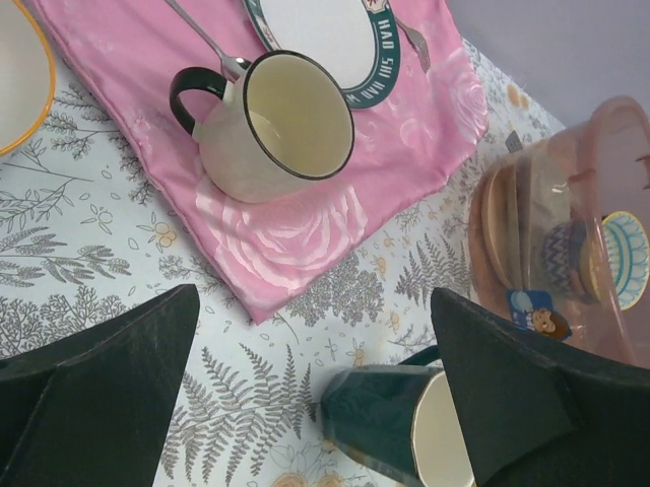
<question>Is pixel <156, 149> located more distant from the camera compared to pixel <256, 202>? Write 1 for yes and 0 for no.</question>
<answer>0</answer>
<question>Depth estimate for pixel <414, 58>, please. Roughly is fine. Tell me briefly.</question>
<answer>Pixel <414, 58> lies at roughly 49 cm from the camera.</answer>
<question>Between pixel <611, 326> and pixel <190, 335>, which is further from where the shot was taken? Tell me briefly.</question>
<answer>Of pixel <190, 335> and pixel <611, 326>, the camera is farther from pixel <611, 326>.</answer>
<question>Kindly provide the distance between pixel <491, 398> and pixel <256, 202>. Roughly is fine. Tell me briefly.</question>
<answer>From pixel <491, 398> to pixel <256, 202> it is 25 cm.</answer>
<question>How far is pixel <184, 72> beyond pixel <491, 398> as seen from the camera? Roughly is fine. Tell me briefly.</question>
<answer>How much farther pixel <184, 72> is than pixel <491, 398> from the camera: 13 cm.</answer>
